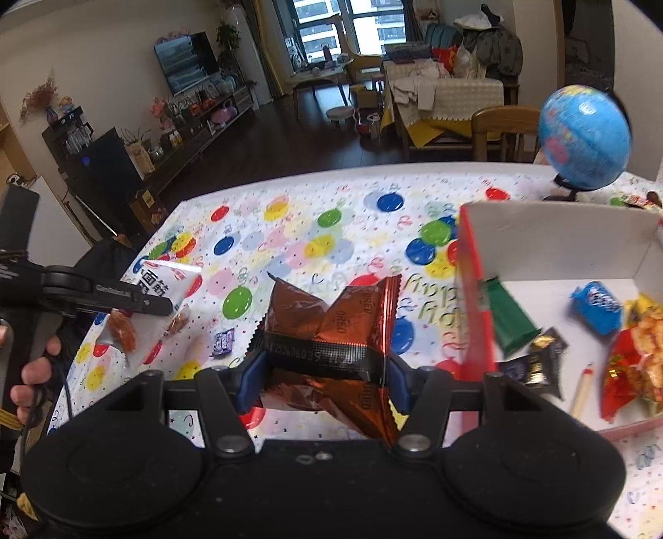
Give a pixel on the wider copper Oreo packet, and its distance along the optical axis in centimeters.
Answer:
(332,332), 12.9 centimeters

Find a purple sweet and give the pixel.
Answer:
(223, 342)

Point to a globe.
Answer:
(584,137)

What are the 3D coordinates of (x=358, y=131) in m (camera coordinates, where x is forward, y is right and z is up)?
(2.431, 0.283, 1.299)

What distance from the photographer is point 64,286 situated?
0.150m

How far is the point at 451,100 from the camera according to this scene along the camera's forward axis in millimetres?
1503

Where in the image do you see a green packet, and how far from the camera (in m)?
(510, 319), 0.277 m

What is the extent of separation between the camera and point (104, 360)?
384 millimetres

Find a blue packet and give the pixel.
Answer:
(597, 307)

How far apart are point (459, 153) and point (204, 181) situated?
2105 millimetres

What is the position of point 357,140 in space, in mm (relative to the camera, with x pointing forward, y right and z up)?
(2378, 264, 1179)

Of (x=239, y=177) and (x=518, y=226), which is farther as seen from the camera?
(x=239, y=177)

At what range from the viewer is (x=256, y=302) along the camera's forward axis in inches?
15.37

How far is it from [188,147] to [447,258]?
120.89 inches

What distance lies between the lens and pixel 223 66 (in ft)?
11.106

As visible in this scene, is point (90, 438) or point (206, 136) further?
point (206, 136)

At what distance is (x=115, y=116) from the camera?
2.021 m

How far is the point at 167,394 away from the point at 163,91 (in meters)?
3.685

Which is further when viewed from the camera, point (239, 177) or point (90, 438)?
point (239, 177)

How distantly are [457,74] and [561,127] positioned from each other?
1838 mm

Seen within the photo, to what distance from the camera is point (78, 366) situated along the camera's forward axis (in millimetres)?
388

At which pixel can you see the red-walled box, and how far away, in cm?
[473,290], 22.6 cm

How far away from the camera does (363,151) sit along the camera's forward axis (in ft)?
7.291
